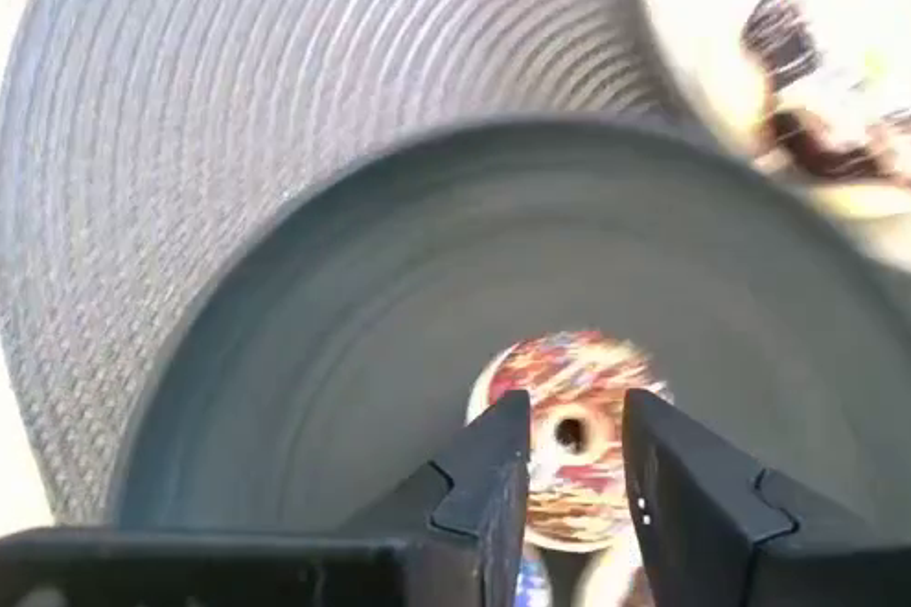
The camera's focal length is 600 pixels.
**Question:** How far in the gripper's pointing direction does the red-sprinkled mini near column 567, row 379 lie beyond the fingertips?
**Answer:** about 27 mm

